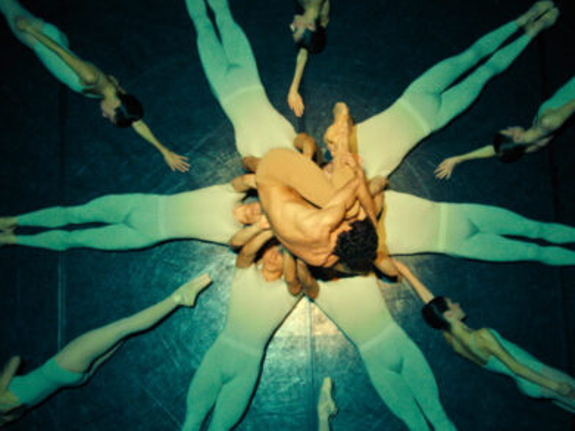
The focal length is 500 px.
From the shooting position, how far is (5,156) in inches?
134

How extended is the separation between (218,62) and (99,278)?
5.24 feet

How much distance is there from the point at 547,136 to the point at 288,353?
2067mm

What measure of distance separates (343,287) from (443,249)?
644mm

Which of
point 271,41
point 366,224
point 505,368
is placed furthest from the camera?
point 271,41

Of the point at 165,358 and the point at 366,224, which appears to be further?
the point at 165,358

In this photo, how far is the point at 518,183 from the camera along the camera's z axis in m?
3.24

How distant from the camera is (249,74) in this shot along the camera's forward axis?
3023mm

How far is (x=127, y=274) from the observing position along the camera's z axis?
330 cm

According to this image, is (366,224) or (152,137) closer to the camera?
(366,224)

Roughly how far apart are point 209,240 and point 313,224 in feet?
4.65

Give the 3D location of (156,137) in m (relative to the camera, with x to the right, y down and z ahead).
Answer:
(-0.86, -0.51, 3.30)

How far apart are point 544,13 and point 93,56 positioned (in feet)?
9.89

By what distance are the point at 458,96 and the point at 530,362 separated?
1621mm

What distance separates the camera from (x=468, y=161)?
324cm

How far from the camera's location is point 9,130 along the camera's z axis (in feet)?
11.2

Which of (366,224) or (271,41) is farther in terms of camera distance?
(271,41)

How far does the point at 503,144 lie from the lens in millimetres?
2859

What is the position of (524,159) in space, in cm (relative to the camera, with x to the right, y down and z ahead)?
(156, -37, 325)

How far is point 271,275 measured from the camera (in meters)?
2.78

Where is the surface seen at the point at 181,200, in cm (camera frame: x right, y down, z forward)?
(-63, -9, 300)

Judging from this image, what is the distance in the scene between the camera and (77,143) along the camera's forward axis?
3374mm

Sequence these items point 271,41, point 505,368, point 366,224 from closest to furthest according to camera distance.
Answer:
point 366,224 → point 505,368 → point 271,41
